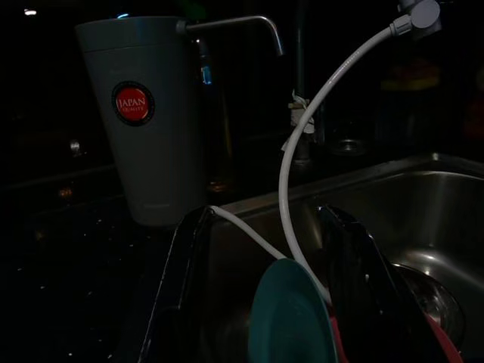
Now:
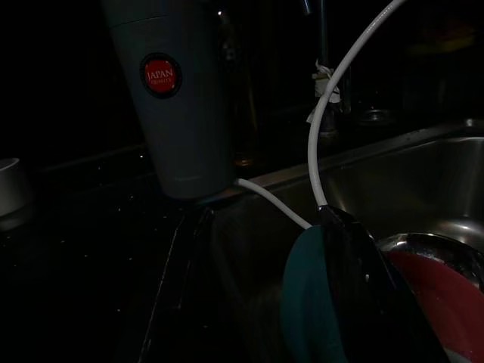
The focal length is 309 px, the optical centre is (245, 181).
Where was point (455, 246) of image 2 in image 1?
[420, 278]
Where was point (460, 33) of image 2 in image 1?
[428, 73]
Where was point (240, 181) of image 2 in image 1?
[211, 207]
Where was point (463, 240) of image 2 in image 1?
[427, 272]
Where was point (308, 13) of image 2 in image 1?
[281, 54]
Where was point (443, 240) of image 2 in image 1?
[409, 271]
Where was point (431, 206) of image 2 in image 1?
[399, 236]
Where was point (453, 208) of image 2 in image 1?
[419, 238]
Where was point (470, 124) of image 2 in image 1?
[435, 158]
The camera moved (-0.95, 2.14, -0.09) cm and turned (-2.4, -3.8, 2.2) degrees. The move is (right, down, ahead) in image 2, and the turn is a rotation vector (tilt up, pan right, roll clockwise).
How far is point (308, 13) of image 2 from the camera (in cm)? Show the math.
Match in image 1: (281, 54)
Lens distortion: small
Corrected for the turn = (281, 54) rotated by (2.4, 3.8, -2.2) degrees = (298, 36)
Disparity in y = 36 − 13 = 23 px
Pixels from centre = 36 − 181 = -145 px
Depth = (focal length × move down − pixels from centre × move ahead) ÷ disparity = (309 × 2.14 − (-145) × (-0.09)) ÷ 23 = (661.26 − 13.05) ÷ 23 = 648.21 ÷ 23 = 28.2 cm
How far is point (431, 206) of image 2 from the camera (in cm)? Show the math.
Match in image 1: (399, 236)
Lens distortion: small
Corrected for the turn = (399, 236) rotated by (2.4, 3.8, -2.2) degrees = (426, 218)
Disparity in y = 218 − 206 = 12 px
Pixels from centre = 218 − 181 = 37 px
Depth = (focal length × move down − pixels from centre × move ahead) ÷ disparity = (309 × 2.14 − 37 × (-0.09)) ÷ 12 = (661.26 − (-3.33)) ÷ 12 = 664.59 ÷ 12 = 55.4 cm
